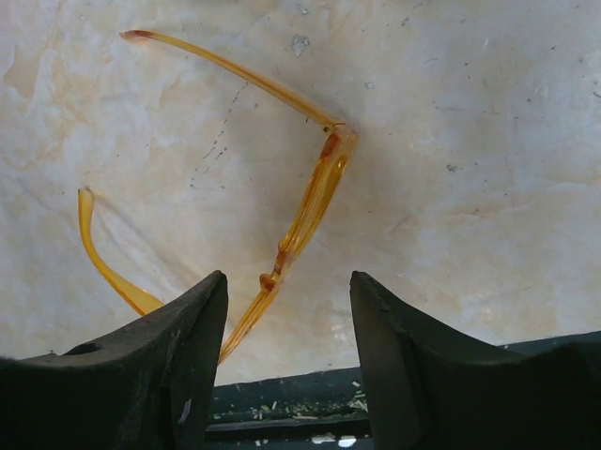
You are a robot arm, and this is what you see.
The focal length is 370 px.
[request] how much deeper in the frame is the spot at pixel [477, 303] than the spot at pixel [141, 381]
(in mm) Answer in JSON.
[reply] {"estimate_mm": 105}
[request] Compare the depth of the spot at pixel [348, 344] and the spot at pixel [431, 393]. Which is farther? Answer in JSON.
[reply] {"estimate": "spot at pixel [348, 344]"}
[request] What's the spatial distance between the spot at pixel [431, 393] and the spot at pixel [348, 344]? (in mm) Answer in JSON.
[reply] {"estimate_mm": 140}
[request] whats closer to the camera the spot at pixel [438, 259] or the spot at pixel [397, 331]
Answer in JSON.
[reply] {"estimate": "spot at pixel [397, 331]"}
